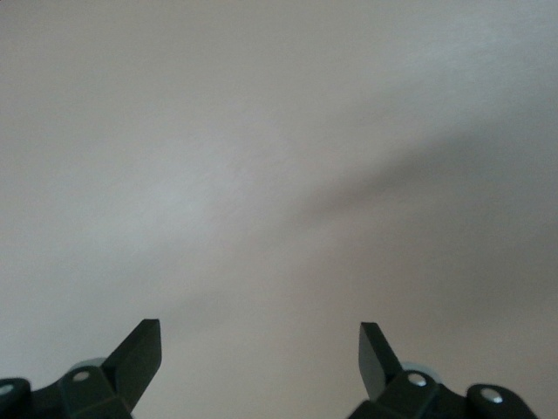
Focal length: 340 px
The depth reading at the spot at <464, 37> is 343 mm.
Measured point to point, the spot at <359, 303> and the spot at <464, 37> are 307 mm apart.
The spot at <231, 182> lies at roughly 388 mm from the camera.
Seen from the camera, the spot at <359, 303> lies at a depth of 402 mm.
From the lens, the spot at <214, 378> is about 437 mm away.
